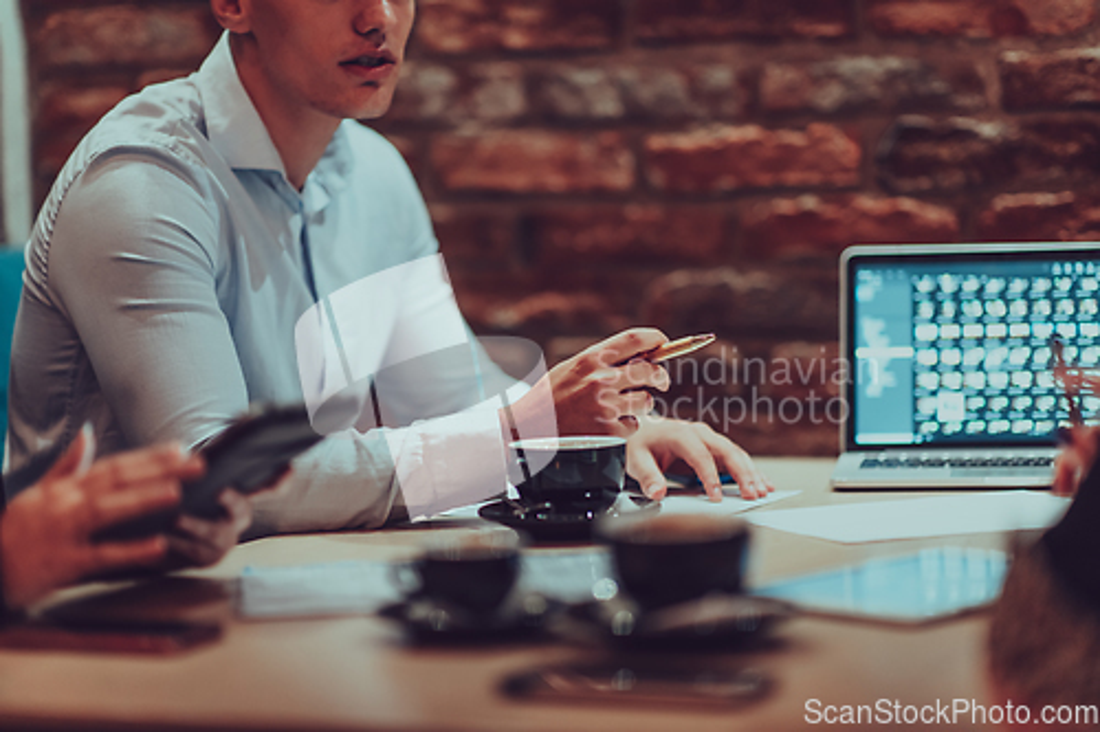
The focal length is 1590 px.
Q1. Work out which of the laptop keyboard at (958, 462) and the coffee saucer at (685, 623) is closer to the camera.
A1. the coffee saucer

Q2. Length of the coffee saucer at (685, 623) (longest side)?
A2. 13.5 cm

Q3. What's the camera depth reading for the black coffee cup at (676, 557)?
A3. 98.5 cm

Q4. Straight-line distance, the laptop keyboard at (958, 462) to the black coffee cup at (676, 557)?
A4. 55.8 cm

